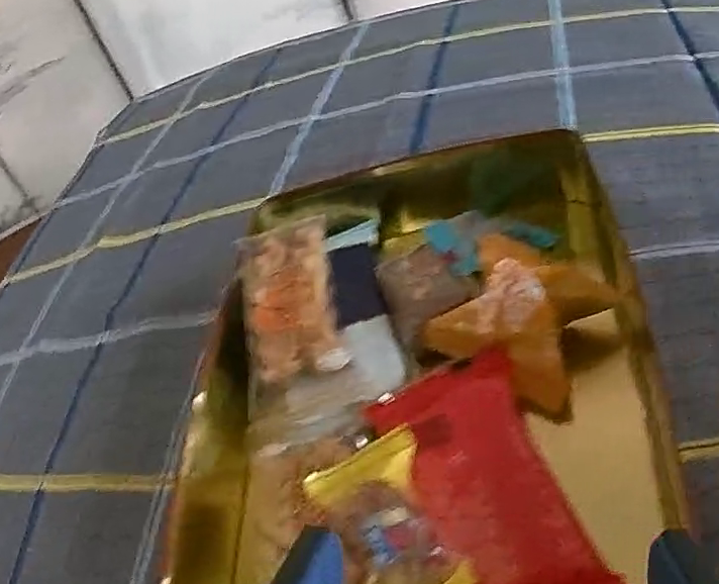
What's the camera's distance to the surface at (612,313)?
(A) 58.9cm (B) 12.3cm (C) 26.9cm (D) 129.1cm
(C) 26.9cm
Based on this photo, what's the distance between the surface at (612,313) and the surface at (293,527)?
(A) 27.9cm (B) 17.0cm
(B) 17.0cm
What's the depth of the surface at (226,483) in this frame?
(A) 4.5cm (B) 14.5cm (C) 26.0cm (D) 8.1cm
(C) 26.0cm
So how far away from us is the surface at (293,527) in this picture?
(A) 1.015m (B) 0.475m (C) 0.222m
(C) 0.222m
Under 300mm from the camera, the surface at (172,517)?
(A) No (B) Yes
(B) Yes
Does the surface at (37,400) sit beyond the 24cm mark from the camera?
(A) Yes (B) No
(A) Yes
